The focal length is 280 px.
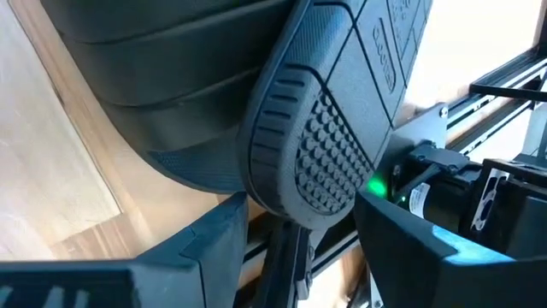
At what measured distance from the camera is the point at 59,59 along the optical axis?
11.8 cm

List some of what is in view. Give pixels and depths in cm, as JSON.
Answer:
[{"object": "black slide", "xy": [325, 145], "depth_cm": 9.9}]

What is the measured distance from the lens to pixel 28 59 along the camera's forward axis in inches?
4.46

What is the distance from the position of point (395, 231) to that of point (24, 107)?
151 millimetres

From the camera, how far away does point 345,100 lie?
0.101 m

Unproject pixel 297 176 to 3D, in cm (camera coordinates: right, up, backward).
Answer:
(0.6, -0.7, -9.5)

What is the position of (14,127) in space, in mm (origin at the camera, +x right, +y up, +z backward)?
(-112, 12, -117)

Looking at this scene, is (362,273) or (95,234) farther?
(362,273)

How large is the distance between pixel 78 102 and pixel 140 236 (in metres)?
0.080

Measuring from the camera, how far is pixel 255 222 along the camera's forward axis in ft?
0.678

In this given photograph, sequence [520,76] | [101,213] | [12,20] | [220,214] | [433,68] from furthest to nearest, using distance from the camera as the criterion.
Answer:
1. [520,76]
2. [433,68]
3. [101,213]
4. [12,20]
5. [220,214]

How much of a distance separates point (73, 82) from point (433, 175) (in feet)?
0.800

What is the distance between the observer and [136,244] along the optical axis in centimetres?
16.0

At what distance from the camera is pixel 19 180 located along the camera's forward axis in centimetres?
12.2

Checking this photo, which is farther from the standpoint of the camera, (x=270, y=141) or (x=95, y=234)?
(x=95, y=234)

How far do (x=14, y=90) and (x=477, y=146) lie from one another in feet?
1.456

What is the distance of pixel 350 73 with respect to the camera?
3.86 inches

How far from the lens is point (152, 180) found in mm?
156
